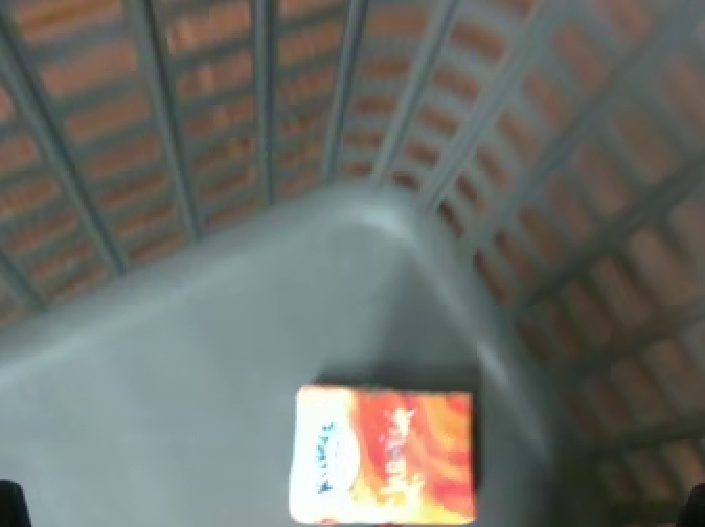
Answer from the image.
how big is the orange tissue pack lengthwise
0.073 m
